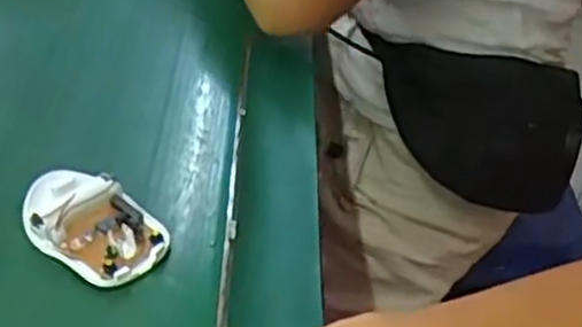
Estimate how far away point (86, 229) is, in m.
0.444
